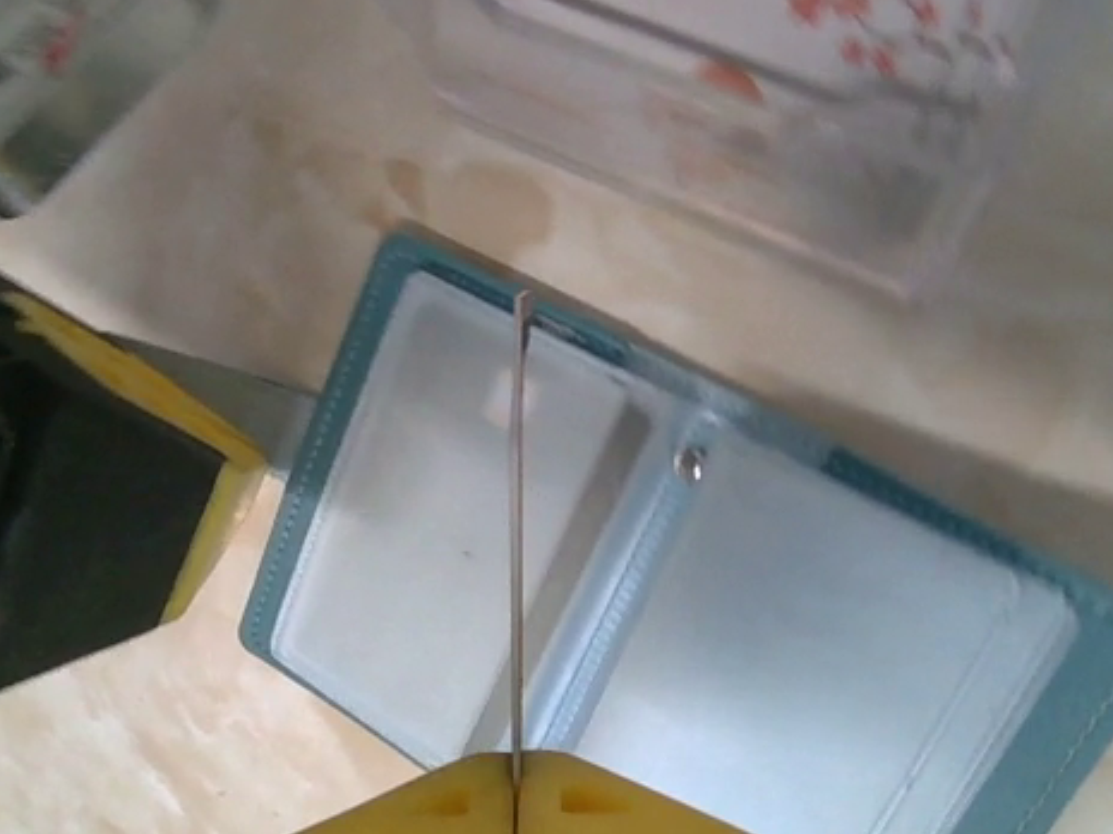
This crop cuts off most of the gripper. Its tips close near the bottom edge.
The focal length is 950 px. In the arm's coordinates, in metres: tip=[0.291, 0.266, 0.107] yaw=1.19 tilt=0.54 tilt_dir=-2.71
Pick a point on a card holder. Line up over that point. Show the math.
Card holder: pixel (771, 633)
Spot straight below the gripper: (702, 602)
Error right in the picture: about 0.012 m
Error up in the picture: about -0.005 m
Picture right, in the arm's axes = (cos(yaw), sin(yaw)) = (cos(1.19), sin(1.19)) = (0.372, 0.928)
Picture up, in the arm's axes = (-sin(yaw), cos(yaw)) = (-0.928, 0.372)
Move = error right * picture right + error up * picture up = 0.012 * (0.372, 0.928) + (-0.005) * (-0.928, 0.372) = (0.009, 0.009) m
Target = tip + move = (0.291, 0.266) + (0.009, 0.009) = (0.300, 0.275) m
Length of the move = sqrt(0.009^2 + 0.009^2) = 0.013 m
Lined up before moving (within 0.02 m)? 0.013 < 0.02, so yes
